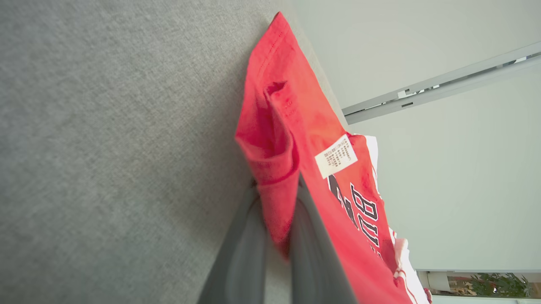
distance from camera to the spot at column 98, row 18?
approx. 9.1 cm

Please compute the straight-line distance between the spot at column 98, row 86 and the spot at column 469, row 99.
approx. 87.3 cm

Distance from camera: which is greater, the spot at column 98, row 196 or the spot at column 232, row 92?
the spot at column 232, row 92

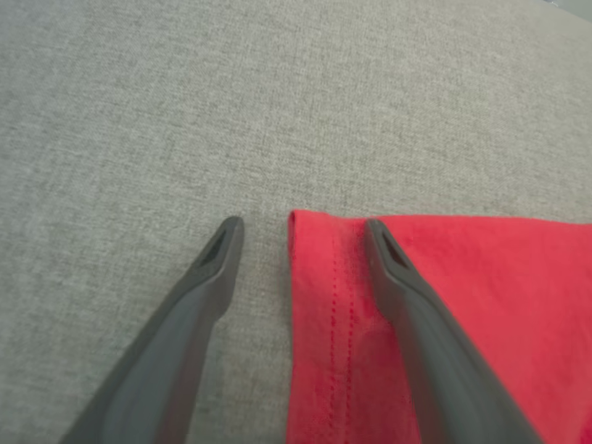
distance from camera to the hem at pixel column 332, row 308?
approx. 9.5 cm

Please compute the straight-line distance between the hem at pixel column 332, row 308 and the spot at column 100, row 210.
approx. 8.1 cm

